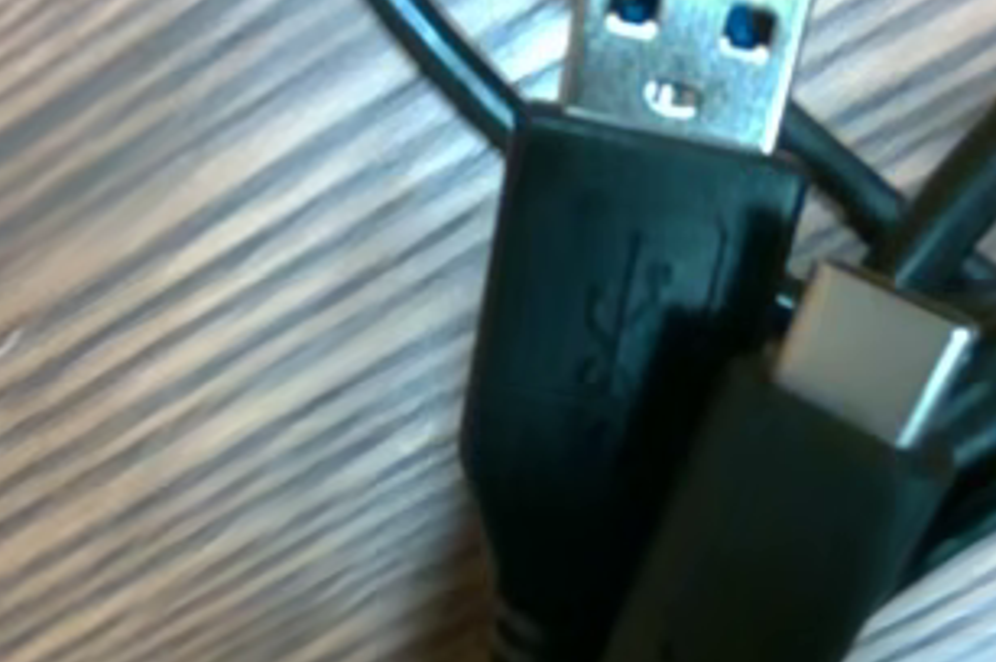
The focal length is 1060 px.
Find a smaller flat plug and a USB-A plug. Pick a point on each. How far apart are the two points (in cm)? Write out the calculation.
Smaller flat plug: pixel (861, 352), depth ≈ 6.0 cm
USB-A plug: pixel (682, 11), depth ≈ 6.4 cm
Offset in the image plane ≈ 2.3 cm
Depth offset = 6.4 − 6.0 = 0.4 cm
Total distance = √(offset in the image plane² + depth offset²) = √(2.3² + 0.4²) = 2.3 cm
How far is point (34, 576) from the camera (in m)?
0.103
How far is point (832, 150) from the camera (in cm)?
9.4
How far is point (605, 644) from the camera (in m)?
0.075
